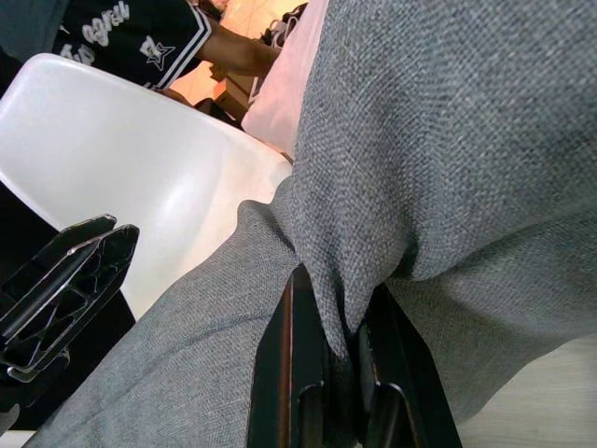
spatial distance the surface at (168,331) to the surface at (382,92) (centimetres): 10.8
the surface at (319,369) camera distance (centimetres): 6.7
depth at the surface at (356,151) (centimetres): 6.6
